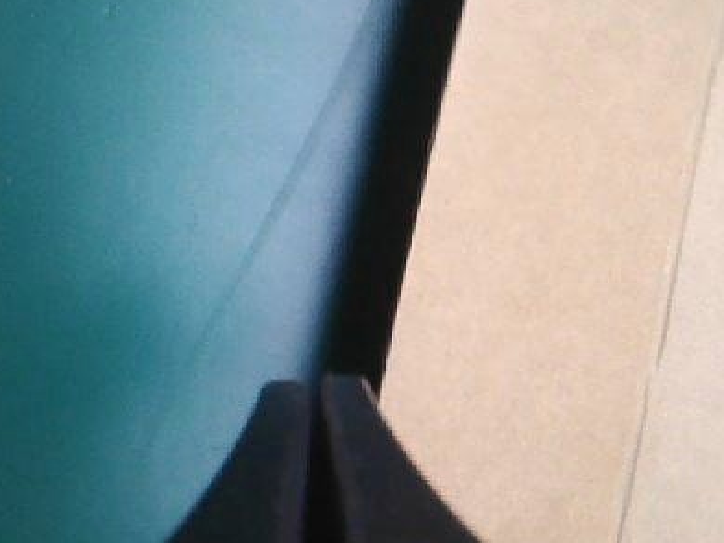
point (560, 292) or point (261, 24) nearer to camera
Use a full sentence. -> For point (560, 292) versus point (261, 24), closer to the camera is point (261, 24).
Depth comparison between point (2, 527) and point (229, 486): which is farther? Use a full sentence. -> Of the pair point (2, 527) and point (229, 486), the one farther out is point (2, 527).
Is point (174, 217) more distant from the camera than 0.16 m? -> Yes.
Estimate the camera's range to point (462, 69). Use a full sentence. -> From the viewpoint of this photo, point (462, 69) is 0.249 m away.
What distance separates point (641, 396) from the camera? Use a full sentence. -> From the viewpoint of this photo, point (641, 396) is 0.281 m away.
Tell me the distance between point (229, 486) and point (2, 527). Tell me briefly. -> Straight-line distance, point (229, 486) to point (2, 527): 0.156 m.
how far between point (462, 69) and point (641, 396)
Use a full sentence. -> The estimated distance from point (641, 396) to point (462, 69) is 0.112 m.
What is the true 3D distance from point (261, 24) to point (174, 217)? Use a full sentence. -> Measured point to point, point (261, 24) and point (174, 217) are 0.054 m apart.
